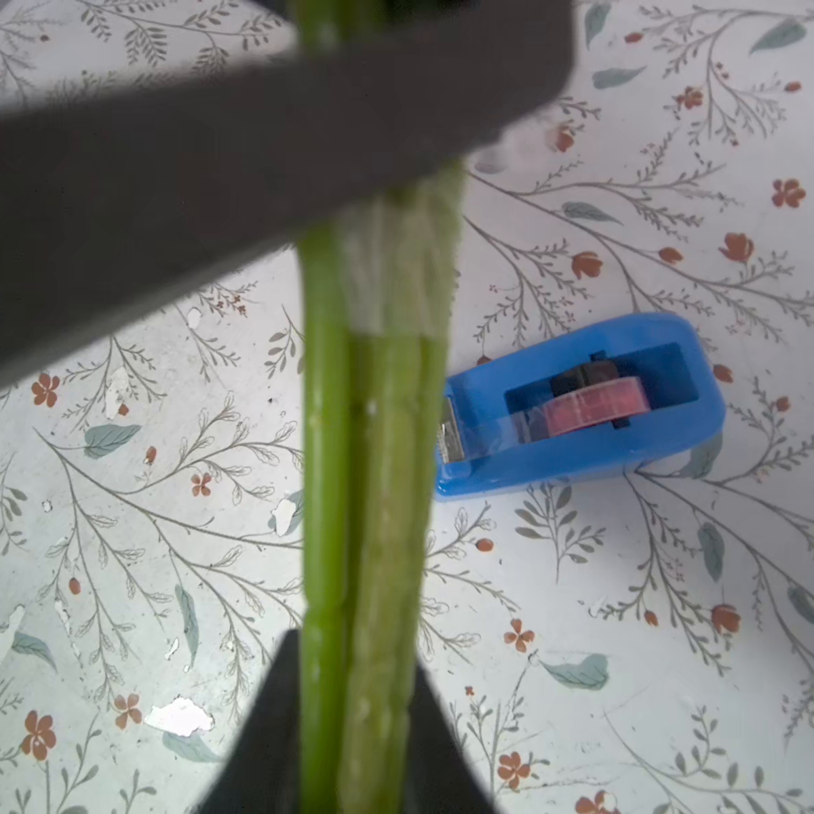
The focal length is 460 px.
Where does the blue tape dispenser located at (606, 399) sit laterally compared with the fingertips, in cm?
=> right: 9.8
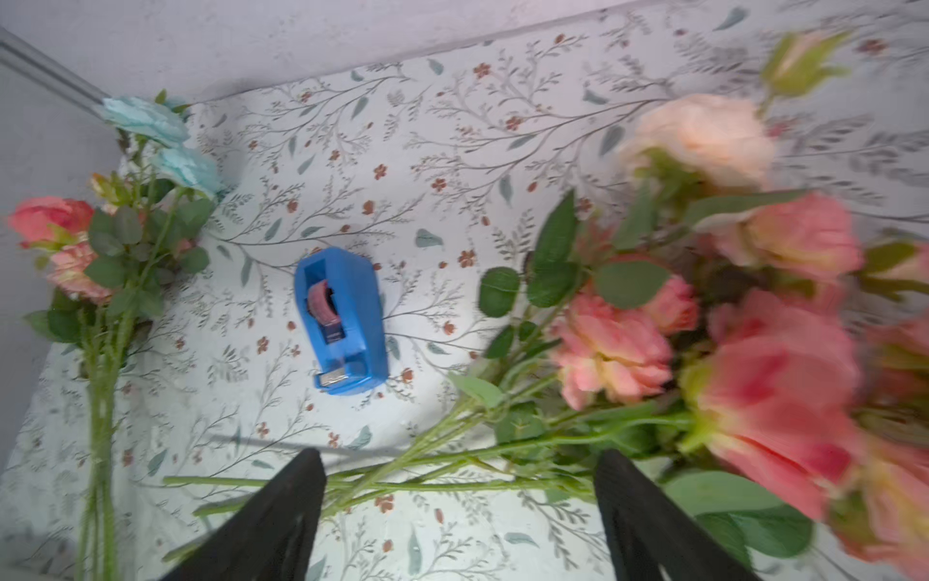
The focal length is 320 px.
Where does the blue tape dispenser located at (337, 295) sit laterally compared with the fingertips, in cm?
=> left: 10.6
